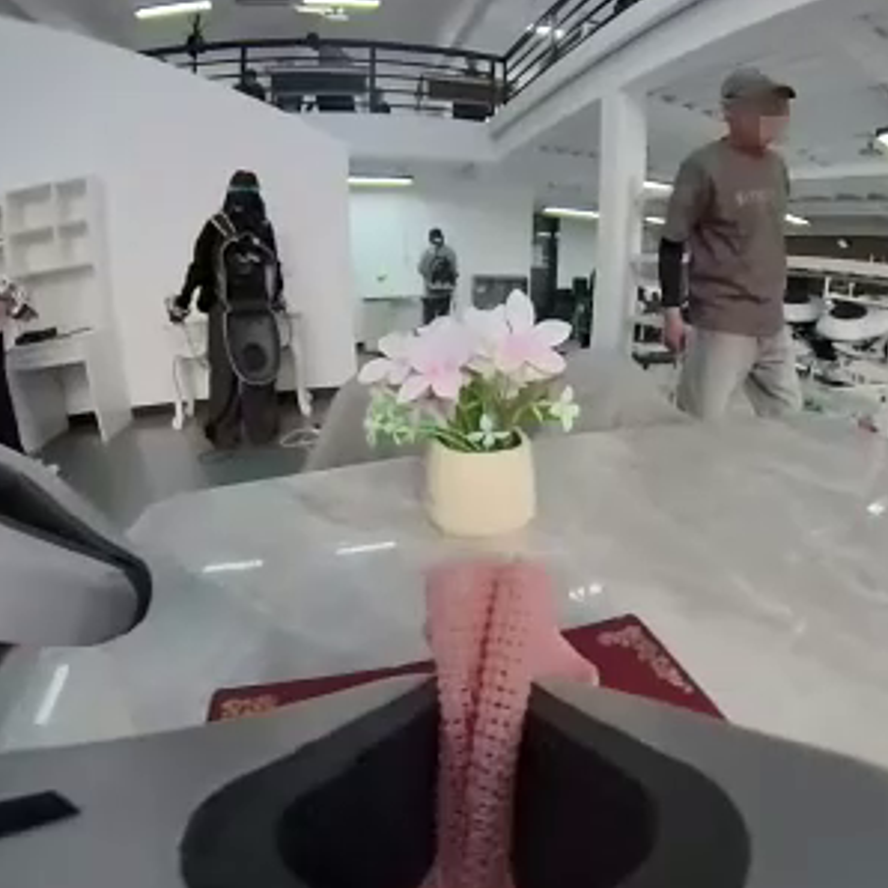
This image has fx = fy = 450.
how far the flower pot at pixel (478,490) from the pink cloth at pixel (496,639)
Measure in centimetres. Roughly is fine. About 29 centimetres.
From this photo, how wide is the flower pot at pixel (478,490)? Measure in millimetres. About 95 millimetres.
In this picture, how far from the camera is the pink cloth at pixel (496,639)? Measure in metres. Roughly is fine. About 0.09 metres.
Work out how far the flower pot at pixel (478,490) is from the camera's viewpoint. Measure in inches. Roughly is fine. About 15 inches.
